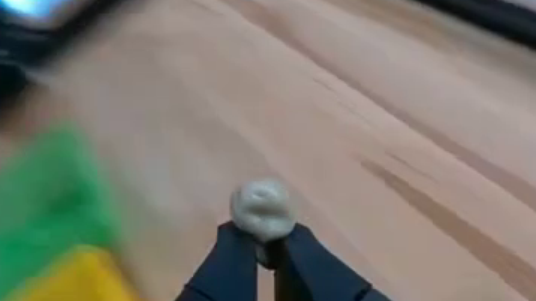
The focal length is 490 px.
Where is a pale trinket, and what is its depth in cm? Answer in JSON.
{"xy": [264, 210], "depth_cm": 10.5}
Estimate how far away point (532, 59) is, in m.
0.334
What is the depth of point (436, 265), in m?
0.285
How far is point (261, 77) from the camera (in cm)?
43.9
